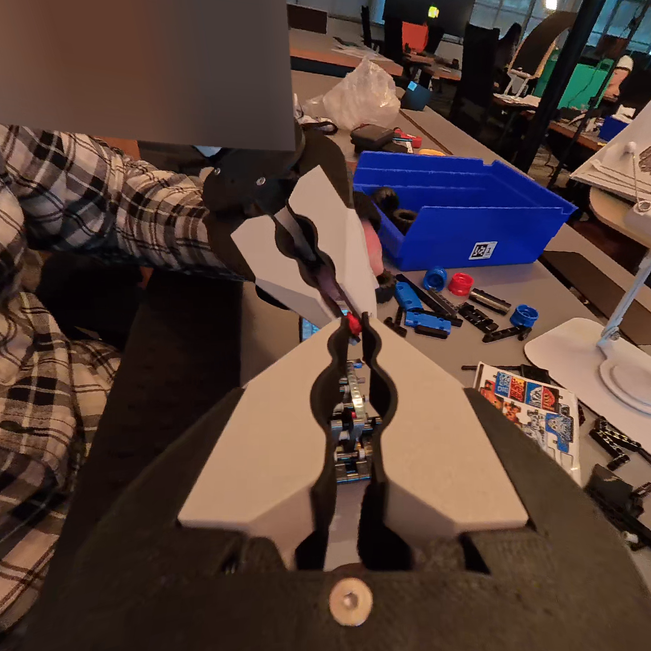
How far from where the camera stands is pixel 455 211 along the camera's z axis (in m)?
0.471

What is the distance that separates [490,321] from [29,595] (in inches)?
19.21

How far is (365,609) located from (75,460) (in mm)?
302

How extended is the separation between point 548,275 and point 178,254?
1.815 feet

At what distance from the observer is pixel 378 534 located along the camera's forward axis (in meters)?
0.245

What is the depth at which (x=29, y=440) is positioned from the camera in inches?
9.56

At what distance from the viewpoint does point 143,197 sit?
0.403m

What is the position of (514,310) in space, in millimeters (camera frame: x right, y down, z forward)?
(270, -19, 484)

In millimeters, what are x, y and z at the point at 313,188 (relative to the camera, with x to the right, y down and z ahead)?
(-4, -71, 198)

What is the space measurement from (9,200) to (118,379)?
15.6 centimetres

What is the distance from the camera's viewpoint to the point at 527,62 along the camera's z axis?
8.722 feet

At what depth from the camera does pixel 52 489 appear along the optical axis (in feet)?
0.814

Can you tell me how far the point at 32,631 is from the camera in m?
0.181

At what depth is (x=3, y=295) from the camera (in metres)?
0.301

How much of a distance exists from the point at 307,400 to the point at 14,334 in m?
0.307

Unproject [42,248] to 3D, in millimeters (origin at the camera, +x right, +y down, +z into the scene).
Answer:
(-292, -77, 414)

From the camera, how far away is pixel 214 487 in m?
0.068
